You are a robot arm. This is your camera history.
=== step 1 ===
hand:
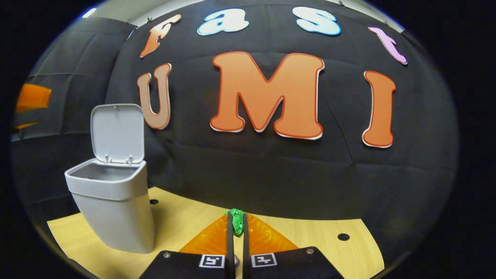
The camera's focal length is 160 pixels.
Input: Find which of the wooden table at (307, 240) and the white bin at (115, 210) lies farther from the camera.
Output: the wooden table
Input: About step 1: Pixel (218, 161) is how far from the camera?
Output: 52.2 centimeters.
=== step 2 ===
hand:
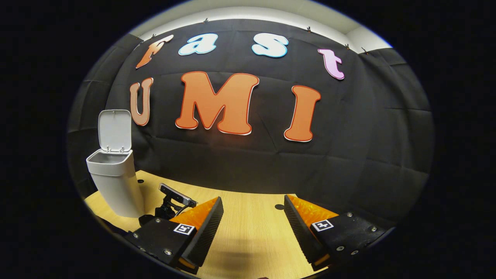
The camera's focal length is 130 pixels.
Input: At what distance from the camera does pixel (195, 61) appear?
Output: Roughly 45.1 centimeters from the viewpoint.
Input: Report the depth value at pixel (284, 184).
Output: Estimated at 62.6 centimeters.
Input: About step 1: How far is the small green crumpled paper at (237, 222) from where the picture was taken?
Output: Somewhere near 12.2 centimeters.
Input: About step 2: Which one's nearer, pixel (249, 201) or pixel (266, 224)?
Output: The closer one is pixel (266, 224).
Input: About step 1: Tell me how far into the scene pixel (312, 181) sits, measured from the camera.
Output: Approximately 45.9 centimeters.
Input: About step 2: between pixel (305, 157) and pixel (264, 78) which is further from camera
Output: That would be pixel (305, 157).
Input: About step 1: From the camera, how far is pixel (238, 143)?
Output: About 48.8 centimeters from the camera.
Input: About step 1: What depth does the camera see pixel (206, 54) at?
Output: Close to 47.6 centimeters.
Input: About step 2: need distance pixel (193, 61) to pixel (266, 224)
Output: That's roughly 91.7 centimeters.
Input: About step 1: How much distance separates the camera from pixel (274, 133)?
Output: About 45.3 centimeters.
